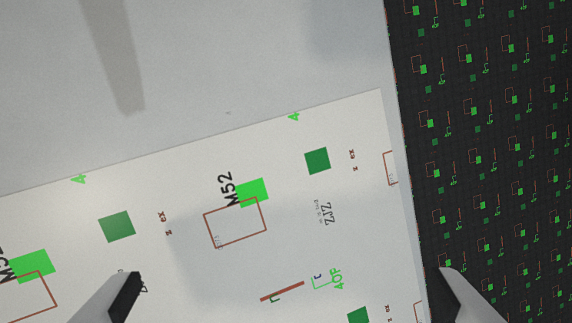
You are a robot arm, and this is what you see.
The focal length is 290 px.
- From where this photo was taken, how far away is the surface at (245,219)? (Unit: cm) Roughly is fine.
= 12
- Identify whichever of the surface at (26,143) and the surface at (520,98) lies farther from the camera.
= surface at (520,98)
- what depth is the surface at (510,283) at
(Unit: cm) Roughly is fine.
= 136
